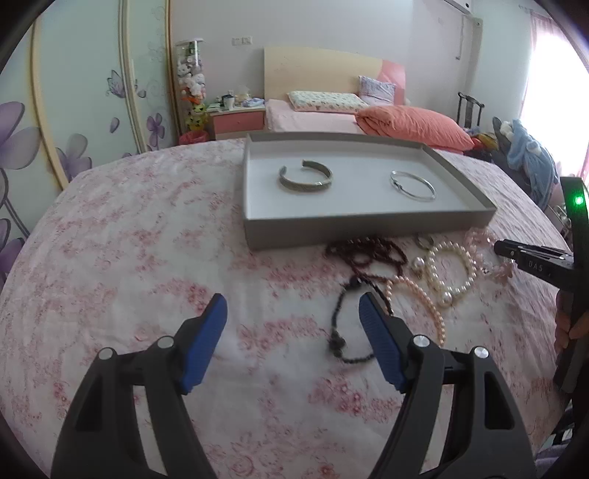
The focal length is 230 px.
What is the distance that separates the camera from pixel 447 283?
0.177 meters

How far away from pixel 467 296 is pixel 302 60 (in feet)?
7.417

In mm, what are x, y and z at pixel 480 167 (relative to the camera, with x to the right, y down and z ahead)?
(488, -190, 418)

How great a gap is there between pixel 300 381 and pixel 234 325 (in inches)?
2.36

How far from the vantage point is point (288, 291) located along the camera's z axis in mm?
171

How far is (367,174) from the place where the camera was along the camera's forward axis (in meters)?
0.304

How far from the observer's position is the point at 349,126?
1.392 m

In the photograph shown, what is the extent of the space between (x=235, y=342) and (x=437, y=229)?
0.232 metres

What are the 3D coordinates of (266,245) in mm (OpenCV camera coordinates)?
(-23, 5, 194)

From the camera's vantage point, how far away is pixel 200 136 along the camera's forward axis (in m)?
1.722

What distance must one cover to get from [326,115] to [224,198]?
5.298ft

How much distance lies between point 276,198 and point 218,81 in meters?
2.164

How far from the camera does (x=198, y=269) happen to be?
18.0 cm

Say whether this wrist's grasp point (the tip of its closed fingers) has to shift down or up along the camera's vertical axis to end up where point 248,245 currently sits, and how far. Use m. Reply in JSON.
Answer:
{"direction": "up", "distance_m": 0.030}

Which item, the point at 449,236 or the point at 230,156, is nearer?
the point at 449,236

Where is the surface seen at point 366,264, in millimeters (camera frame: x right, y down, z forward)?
(64, 21, 189)

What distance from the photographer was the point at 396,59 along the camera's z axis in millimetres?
1682

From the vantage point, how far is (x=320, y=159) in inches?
12.87

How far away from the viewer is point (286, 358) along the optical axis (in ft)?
0.437

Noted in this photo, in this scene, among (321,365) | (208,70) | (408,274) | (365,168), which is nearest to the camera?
(321,365)

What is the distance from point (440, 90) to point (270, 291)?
323.4 cm

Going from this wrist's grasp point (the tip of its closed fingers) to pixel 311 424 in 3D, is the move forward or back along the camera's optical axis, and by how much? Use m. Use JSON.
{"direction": "back", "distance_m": 0.029}

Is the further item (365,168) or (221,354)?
(365,168)

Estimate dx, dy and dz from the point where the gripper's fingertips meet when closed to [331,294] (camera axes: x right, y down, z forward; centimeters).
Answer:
(2.9, 0.7, 3.9)

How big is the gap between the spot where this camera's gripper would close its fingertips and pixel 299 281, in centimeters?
4.8

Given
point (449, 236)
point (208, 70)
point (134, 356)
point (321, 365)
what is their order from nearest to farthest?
1. point (134, 356)
2. point (321, 365)
3. point (449, 236)
4. point (208, 70)

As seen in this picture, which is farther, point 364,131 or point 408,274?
point 364,131
